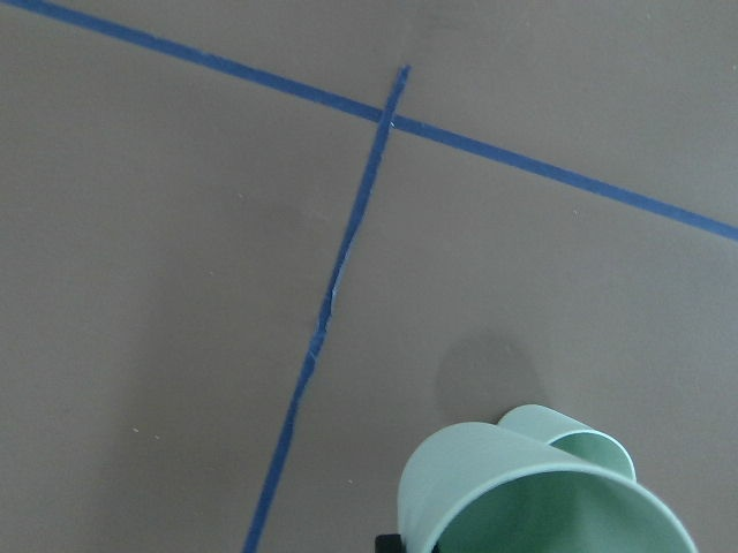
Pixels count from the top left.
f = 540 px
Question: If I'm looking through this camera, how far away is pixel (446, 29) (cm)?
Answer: 37.8 centimeters

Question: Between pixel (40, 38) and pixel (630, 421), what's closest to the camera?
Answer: Pixel (40, 38)

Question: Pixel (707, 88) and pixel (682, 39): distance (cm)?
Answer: 4.1 centimeters

